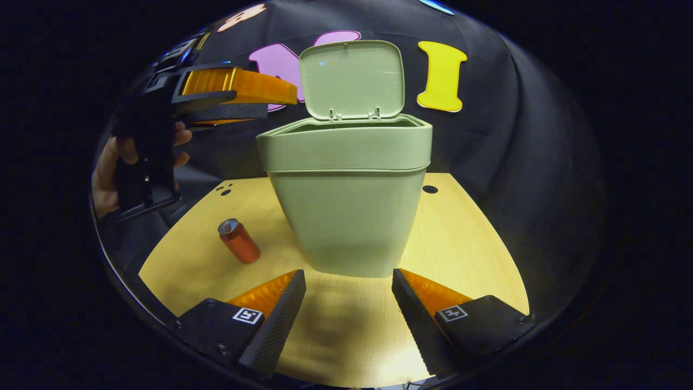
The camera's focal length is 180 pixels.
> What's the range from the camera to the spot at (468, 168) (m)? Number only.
0.575
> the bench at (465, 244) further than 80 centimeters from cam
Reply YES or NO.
NO
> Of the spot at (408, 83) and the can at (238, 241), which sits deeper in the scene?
spot at (408, 83)
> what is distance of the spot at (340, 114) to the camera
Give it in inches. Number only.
11.8
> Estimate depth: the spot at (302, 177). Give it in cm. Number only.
18.1
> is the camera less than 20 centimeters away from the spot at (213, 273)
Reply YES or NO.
NO
